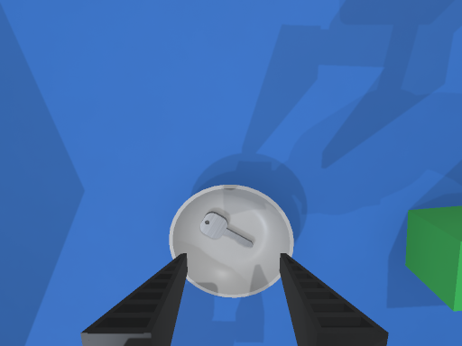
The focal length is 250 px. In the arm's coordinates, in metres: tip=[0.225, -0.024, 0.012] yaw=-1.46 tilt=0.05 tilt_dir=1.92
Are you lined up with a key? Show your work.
Key: at (221, 228)
Where the gripper would land: (236, 224)
Gap right in the picture ~ -0.012 m
Gap up in the picture ~ -0.002 m
Picture right, in the arm's axes = (cos(yaw), sin(yaw)) = (cos(-1.46), sin(-1.46)) = (0.111, -0.994)
Picture up, in the arm's axes = (-sin(yaw), cos(yaw)) = (0.994, 0.111)
Move = gap right * picture right + gap up * picture up = -0.012 * (0.111, -0.994) + (-0.002) * (0.994, 0.111) = (-0.003, 0.012) m
Target = tip + move = (0.225, -0.024) + (-0.003, 0.012) = (0.222, -0.012) m
Distance to move = sqrt((-0.003)**2 + 0.012**2) = 0.012 m
Lined up (within 0.02 m)? 0.012 < 0.02, so yes
